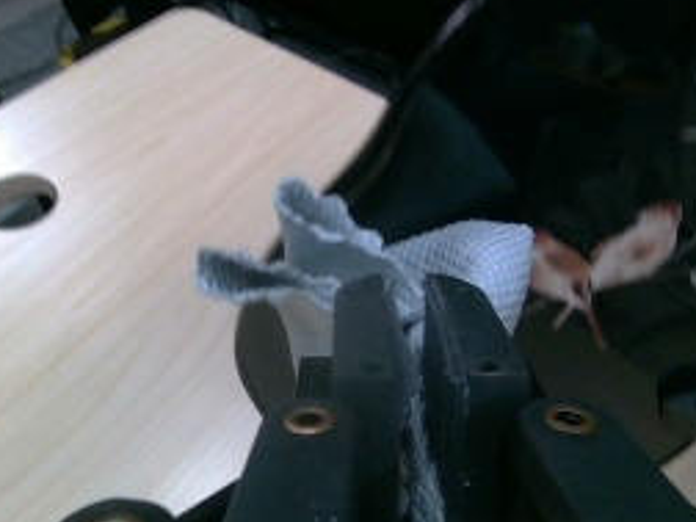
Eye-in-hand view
Between point (17, 377) and point (263, 117), the one more in the foreground is point (17, 377).
In this image, the depth of point (100, 100) is roughly 17.8 inches.
The camera depth at point (283, 161) is 17.1 inches.
Comparing how far point (183, 506) and point (178, 200) are from the camera, the nearer is point (183, 506).
